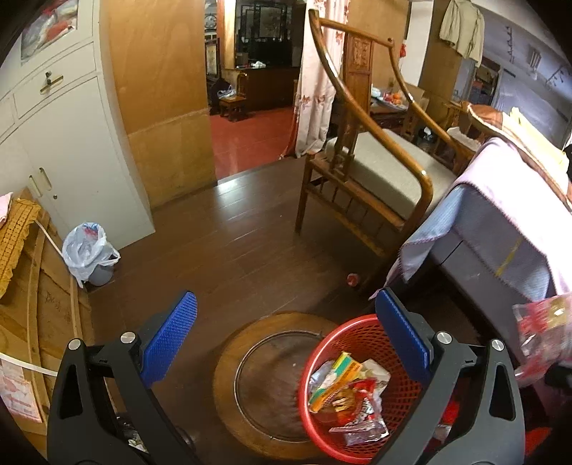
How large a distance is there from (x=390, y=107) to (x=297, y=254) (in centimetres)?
160.1

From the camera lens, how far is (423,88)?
1.74 meters

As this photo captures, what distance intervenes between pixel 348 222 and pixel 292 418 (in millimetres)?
641

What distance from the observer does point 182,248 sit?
3.287 ft

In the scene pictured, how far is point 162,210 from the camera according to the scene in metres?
1.19

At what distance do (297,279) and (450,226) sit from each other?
797 millimetres

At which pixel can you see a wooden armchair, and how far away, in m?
(372, 168), 0.648 m

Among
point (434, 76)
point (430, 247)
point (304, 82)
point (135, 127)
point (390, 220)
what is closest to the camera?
point (430, 247)

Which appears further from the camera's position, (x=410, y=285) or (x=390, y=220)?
(x=390, y=220)

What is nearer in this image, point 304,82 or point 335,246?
point 335,246

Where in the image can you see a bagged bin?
(89, 254)

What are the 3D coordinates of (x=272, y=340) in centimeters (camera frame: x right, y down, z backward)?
(-2.9, 22.0, -39.9)

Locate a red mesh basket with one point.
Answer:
[361, 327]

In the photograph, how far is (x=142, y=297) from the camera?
78.5cm

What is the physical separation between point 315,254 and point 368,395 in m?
0.81

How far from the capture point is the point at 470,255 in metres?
0.18

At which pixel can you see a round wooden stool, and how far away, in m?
(266, 385), 0.338 m

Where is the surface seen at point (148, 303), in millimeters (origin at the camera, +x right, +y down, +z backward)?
(-595, 314, -772)

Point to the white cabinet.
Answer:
(61,143)

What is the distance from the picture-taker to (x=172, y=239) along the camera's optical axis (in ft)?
3.39

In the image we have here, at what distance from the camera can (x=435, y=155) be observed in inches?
69.20

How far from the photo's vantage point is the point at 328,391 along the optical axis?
264 millimetres
